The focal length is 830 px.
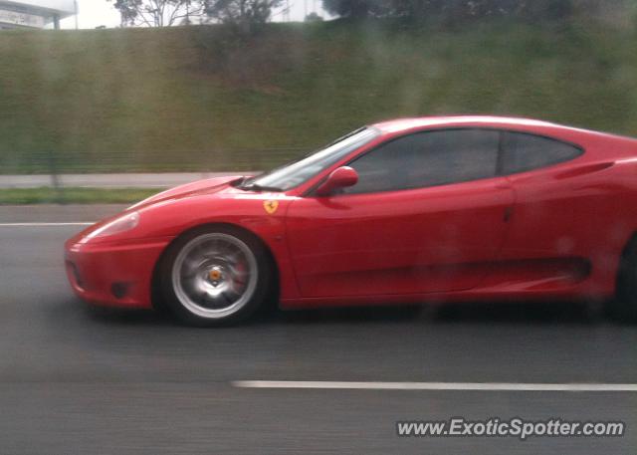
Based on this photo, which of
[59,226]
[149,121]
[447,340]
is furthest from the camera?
[149,121]

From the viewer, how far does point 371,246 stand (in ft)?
17.2

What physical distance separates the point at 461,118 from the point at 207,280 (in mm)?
2065

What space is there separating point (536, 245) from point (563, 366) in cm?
95

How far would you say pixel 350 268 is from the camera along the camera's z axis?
5.28 meters

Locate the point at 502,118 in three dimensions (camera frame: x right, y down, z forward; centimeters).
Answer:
(127, -75, 574)

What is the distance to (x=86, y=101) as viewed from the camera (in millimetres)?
29000

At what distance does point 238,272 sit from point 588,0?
31185mm

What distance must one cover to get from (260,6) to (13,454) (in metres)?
30.3

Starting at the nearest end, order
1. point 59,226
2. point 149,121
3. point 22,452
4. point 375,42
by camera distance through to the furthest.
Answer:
point 22,452 → point 59,226 → point 149,121 → point 375,42

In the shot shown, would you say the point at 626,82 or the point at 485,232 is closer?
the point at 485,232

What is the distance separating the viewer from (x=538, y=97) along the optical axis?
93.2 feet

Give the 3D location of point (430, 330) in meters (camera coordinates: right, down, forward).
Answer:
(0.72, 0.66, 5.32)

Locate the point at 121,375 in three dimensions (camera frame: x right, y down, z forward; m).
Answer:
(-1.06, 0.80, 4.47)

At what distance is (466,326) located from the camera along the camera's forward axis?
5434 mm

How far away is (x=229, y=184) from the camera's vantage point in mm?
6109

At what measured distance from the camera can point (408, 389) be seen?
4.26m

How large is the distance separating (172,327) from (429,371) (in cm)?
177

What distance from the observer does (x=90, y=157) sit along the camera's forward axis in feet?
47.2

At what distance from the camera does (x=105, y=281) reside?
5.29 meters

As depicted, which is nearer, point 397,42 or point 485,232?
point 485,232

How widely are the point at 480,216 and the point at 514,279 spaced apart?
1.59 ft

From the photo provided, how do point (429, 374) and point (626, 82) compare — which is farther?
point (626, 82)
